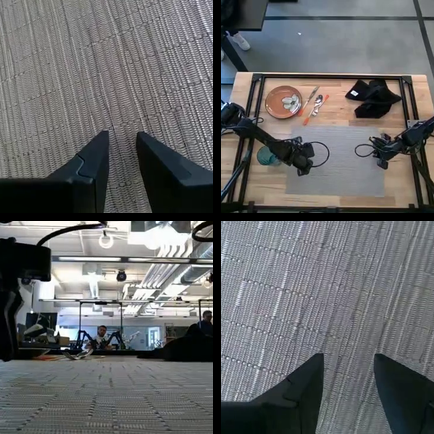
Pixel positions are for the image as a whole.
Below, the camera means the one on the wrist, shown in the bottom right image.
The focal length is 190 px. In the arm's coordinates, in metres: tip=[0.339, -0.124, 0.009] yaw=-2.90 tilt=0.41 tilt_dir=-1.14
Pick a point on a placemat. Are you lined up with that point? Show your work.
Placemat: at (316, 291)
Spot straight below the gripper: (347, 359)
Gap right in the picture ≈ -0.022 m
Gap up in the picture ≈ 0.046 m
Picture right, in the arm's axes = (cos(yaw), sin(yaw)) = (cos(-2.90), sin(-2.90)) = (-0.971, -0.239)
Picture up, in the arm's axes = (-sin(yaw), cos(yaw)) = (0.239, -0.971)
Move = gap right * picture right + gap up * picture up = -0.022 * (-0.971, -0.239) + 0.046 * (0.239, -0.971) = (0.032, -0.039) m
Goal = tip + move = (0.339, -0.124) + (0.032, -0.039) = (0.371, -0.163) m
Length of the move = sqrt(0.032^2 + (-0.039)^2) = 0.050 m
Lined up (within 0.02 m)? 0.050 >= 0.02, so no
